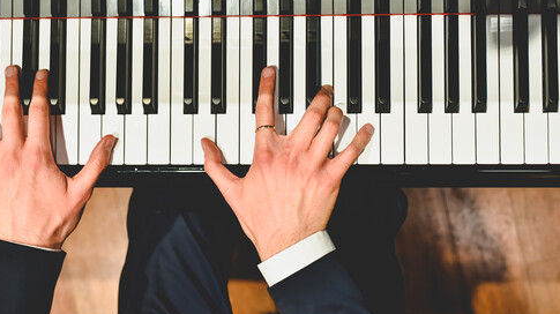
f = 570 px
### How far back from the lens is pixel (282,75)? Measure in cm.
56.5 cm

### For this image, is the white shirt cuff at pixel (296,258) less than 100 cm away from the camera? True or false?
true

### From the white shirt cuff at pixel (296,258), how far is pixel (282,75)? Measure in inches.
7.0 in

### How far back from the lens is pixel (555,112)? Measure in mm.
564 mm

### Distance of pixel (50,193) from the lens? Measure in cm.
56.7 cm

